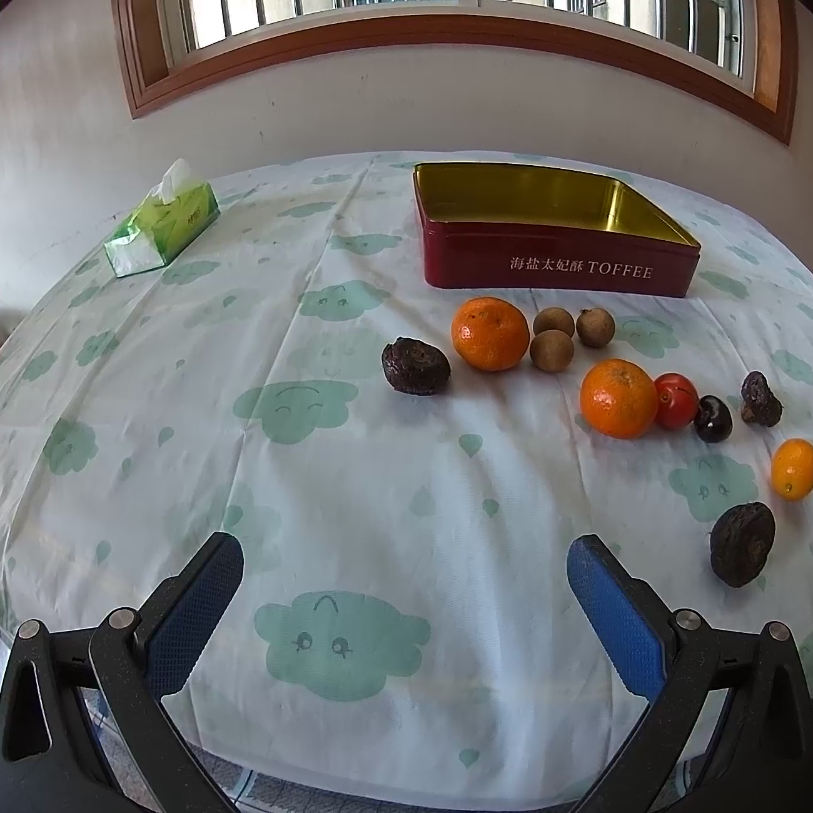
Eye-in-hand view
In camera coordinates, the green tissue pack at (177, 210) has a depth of 33.8 cm.
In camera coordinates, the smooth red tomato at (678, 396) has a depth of 16.2 cm.
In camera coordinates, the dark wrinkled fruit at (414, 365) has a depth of 18.5 cm.
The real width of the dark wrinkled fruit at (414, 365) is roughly 3.5 cm.
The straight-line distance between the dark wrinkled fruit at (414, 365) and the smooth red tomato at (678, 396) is 13.9 cm.
